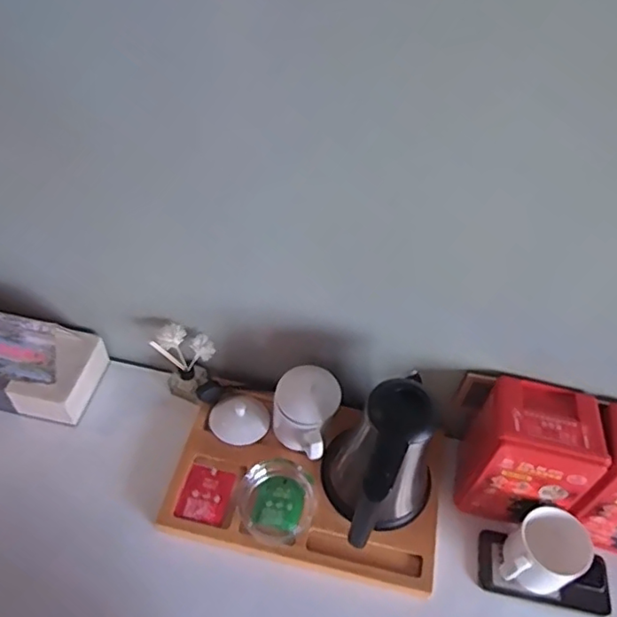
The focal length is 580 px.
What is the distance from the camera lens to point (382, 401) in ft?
2.254

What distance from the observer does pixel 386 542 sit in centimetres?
77.6

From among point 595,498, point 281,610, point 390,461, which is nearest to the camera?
point 390,461

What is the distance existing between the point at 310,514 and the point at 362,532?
0.309ft

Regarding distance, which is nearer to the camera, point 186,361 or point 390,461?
point 390,461

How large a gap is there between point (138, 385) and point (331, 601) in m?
0.434

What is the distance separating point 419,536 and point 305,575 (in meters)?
0.188

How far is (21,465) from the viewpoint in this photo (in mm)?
859

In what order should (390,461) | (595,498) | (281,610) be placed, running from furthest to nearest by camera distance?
(281,610) → (595,498) → (390,461)

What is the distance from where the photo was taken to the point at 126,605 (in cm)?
82.9

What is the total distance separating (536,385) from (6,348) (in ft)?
2.369

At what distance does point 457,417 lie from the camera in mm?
848

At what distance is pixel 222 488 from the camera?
2.633 ft

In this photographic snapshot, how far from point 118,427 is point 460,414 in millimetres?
517

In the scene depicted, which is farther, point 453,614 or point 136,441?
point 136,441

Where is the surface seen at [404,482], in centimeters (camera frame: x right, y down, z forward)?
(12.3, 22.3, 74.4)

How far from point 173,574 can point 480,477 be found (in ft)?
1.529

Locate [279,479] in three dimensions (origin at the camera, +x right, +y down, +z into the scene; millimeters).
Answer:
(-41, 242, 821)

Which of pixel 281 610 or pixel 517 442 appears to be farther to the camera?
pixel 281 610

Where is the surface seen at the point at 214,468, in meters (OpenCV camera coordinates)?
(-0.133, 0.228, 0.825)

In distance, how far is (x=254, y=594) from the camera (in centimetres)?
84.2

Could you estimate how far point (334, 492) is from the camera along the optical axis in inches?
31.29

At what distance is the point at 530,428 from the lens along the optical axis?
2.318 feet
